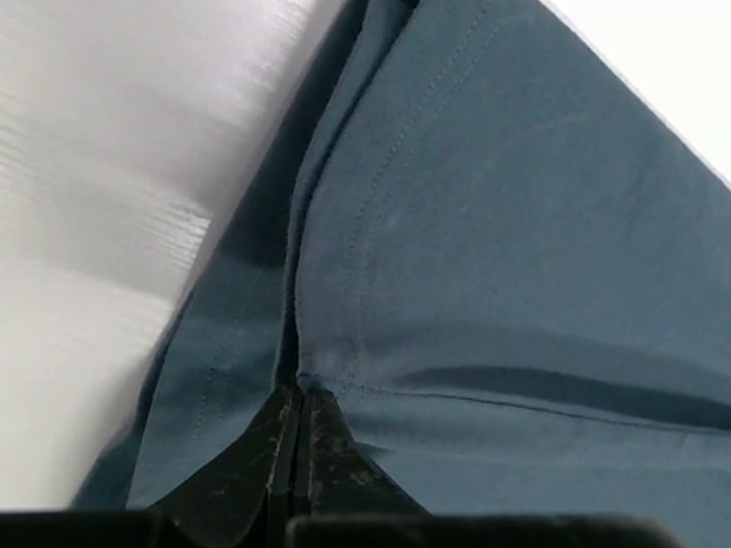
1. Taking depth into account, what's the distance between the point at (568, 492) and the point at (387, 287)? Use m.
approx. 0.175 metres
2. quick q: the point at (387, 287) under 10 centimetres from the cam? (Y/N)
N
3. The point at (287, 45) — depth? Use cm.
approx. 17.0 centimetres
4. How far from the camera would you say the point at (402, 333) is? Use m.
approx. 0.217 metres
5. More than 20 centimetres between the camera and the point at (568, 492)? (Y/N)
Y
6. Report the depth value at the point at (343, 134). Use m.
approx. 0.180 metres
